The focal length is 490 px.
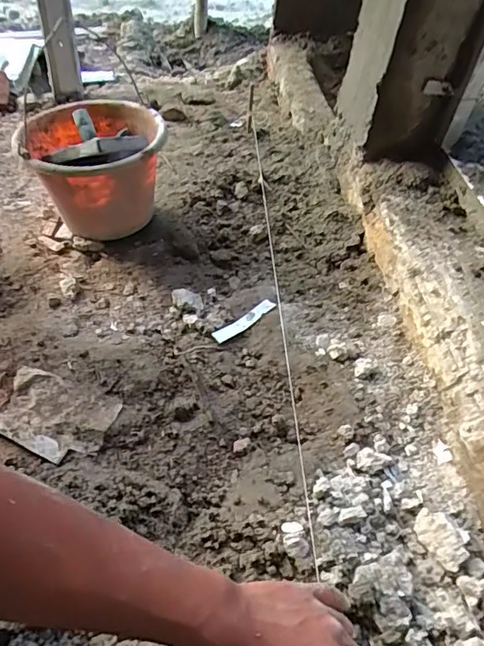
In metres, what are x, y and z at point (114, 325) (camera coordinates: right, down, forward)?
(-0.195, 0.003, 0.756)

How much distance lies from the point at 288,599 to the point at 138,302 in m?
0.515

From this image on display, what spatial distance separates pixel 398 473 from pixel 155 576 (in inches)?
15.38

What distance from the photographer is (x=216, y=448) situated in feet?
2.095

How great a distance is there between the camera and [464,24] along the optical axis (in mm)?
790

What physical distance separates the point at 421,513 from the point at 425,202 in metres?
0.510

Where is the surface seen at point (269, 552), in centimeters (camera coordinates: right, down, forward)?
(3.0, 25.1, 54.1)

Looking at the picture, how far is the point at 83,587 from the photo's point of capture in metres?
0.305

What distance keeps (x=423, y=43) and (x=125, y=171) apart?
51.3cm

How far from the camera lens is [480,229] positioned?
31.38 inches

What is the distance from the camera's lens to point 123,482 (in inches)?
22.99

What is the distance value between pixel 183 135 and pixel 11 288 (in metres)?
0.597

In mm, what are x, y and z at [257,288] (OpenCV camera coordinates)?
(26, -59, 847)

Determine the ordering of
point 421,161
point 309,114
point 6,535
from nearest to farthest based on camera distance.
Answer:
point 6,535 → point 421,161 → point 309,114

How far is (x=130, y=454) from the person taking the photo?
62.3 centimetres

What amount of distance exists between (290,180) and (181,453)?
2.129 ft

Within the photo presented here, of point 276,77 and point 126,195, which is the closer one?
point 126,195

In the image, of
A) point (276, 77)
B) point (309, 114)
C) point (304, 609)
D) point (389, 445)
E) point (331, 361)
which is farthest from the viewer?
point (276, 77)

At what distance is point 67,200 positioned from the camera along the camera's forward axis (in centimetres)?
79.7

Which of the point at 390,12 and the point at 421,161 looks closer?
the point at 390,12

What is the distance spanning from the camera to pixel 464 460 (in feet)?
2.024

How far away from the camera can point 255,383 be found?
2.357ft

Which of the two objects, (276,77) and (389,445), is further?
(276,77)
